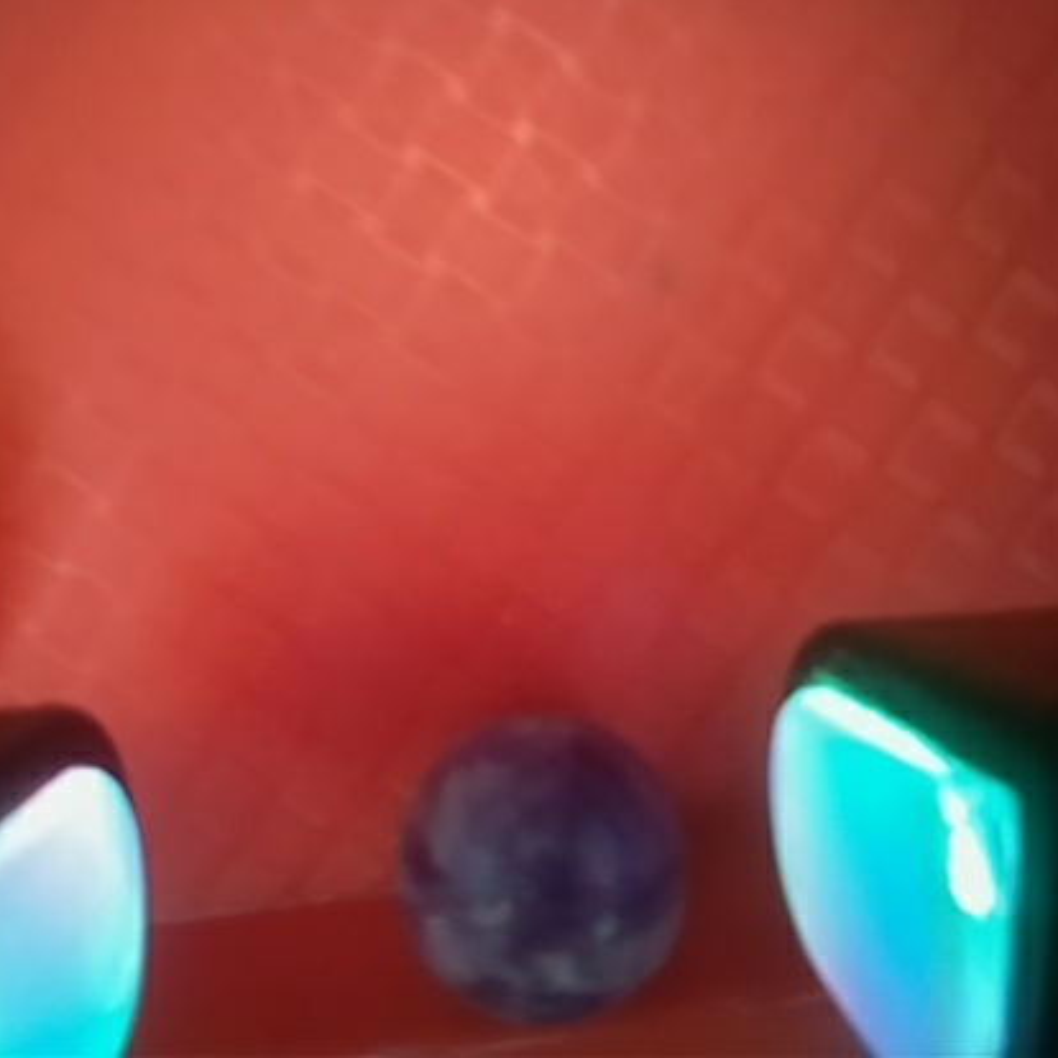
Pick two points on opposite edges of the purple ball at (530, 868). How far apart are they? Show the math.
Actual size ~ 2.4 cm
Edge pixels: (402, 868), (686, 868)
Apparent size = 686 - 402 = 284 px
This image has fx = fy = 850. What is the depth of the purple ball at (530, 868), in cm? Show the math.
Distance = focal length * actual size / apparent size = 850 * 2.4 / 284 = 7.2 cm
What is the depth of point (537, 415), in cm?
8.8
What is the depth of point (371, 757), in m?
0.089
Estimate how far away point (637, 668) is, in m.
0.088
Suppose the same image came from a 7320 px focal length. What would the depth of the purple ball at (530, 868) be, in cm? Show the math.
Distance = focal length * actual size / apparent size = 7320 * 2.4 / 284 = 61.9 cm
